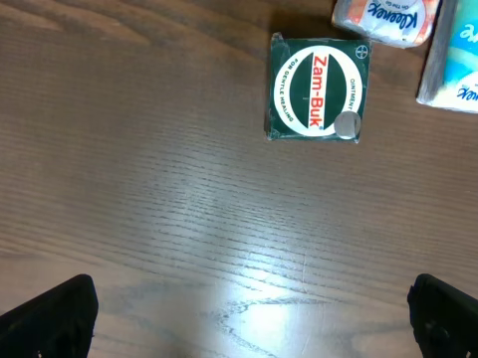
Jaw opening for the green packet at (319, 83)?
approx. 0.059 m
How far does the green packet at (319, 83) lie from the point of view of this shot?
approx. 0.200 m
